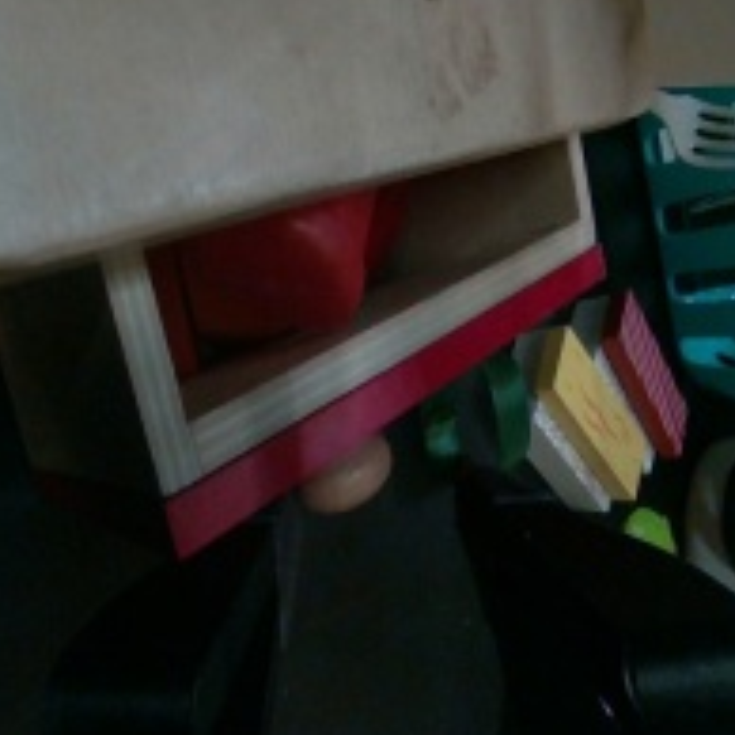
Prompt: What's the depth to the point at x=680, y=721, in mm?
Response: 71 millimetres

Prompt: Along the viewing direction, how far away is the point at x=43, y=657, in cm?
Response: 12.7 centimetres

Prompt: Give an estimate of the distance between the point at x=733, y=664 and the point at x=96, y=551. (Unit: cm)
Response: 12.5 centimetres

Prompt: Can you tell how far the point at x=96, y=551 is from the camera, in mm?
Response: 135 millimetres

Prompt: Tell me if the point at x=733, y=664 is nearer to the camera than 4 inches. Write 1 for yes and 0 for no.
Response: 1

